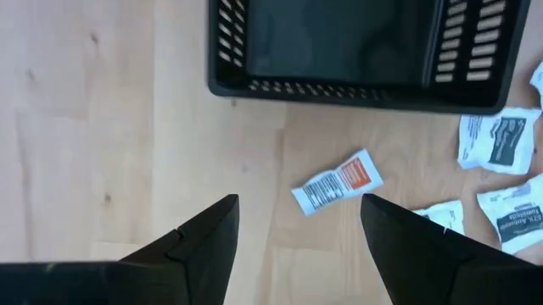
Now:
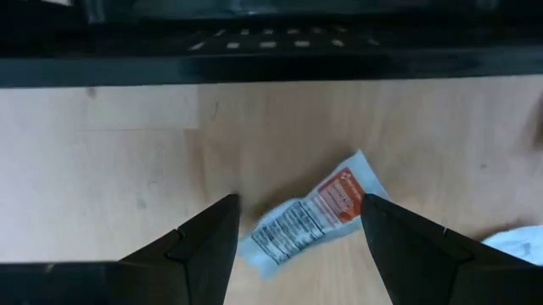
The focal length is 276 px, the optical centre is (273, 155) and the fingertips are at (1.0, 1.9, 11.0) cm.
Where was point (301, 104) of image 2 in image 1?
[337, 121]
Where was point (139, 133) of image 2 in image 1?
[253, 128]
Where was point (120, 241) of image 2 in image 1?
[226, 188]
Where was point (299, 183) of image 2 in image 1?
[331, 163]
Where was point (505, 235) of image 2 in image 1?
[441, 205]
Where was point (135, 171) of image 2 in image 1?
[246, 149]
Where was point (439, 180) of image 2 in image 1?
[405, 170]
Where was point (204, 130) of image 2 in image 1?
[287, 130]
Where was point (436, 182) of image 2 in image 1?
[404, 170]
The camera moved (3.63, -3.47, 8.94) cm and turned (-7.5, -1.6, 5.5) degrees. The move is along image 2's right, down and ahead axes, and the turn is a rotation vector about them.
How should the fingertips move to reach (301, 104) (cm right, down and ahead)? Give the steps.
Match in image 1: (337, 121)
Lens distortion: small
Corrected for the turn = (337, 121) rotated by (7.5, 1.6, -5.5) degrees = (342, 77)
Parallax in x = 342 − 301 = 41 px
Pixels from centre = 342 − 273 = 69 px
Depth = (focal length × move right − pixels from centre × move ahead) ÷ parallax = (276 × 3.63 − 69 × 8.94) ÷ 41 = (1001.88 − 616.86) ÷ 41 = 385.02 ÷ 41 = 9.4 cm
Right of the camera = (x − centre x) × depth ÷ focal length = (301 − 273) × 9.4 ÷ 276 = 1.0 cm
Down from the camera = (y − centre y) × depth ÷ focal length = (104 − 155) × 9.4 ÷ 276 = -1.7 cm
Offset = (right, down, depth) − fingertips = (1.0, -1.7, 9.4) − (1.0, 1.9, 11.0) = (0.0, -3.6, -1.6) cm
Between the fingers? no
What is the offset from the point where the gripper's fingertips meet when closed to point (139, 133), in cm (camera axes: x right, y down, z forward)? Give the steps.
Match in image 1: (253, 128)
Lens distortion: small
Corrected for the turn = (253, 128) rotated by (7.5, 1.6, -5.5) degrees = (256, 93)
Parallax in x = 256 − 139 = 117 px
Pixels from centre = 256 − 273 = -17 px
Depth = (focal length × move right − pixels from centre × move ahead) ÷ parallax = (276 × 3.63 − (-17) × 8.94) ÷ 117 = (1001.88 − (-151.98)) ÷ 117 = 1153.86 ÷ 117 = 9.9 cm
Right of the camera = (x − centre x) × depth ÷ focal length = (139 − 273) × 9.9 ÷ 276 = -4.8 cm
Down from the camera = (y − centre y) × depth ÷ focal length = (133 − 155) × 9.9 ÷ 276 = -0.8 cm
Offset = (right, down, depth) − fingertips = (-4.8, -0.8, 9.9) − (1.0, 1.9, 11.0) = (-5.8, -2.7, -1.1) cm
Between the fingers? no
